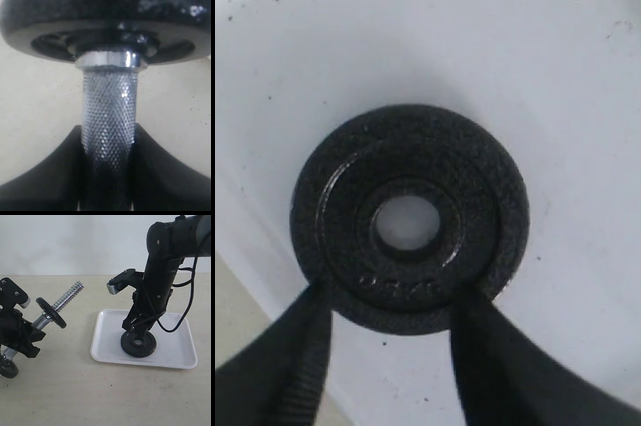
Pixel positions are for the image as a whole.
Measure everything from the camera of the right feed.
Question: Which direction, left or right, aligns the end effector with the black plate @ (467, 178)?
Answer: Right, as far as I can tell.

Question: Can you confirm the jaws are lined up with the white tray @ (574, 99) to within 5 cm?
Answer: nope

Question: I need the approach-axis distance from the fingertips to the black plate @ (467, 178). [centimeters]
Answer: 5.6 cm in the pointing direction.

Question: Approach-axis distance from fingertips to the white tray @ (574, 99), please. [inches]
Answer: Close to 2.7 in.

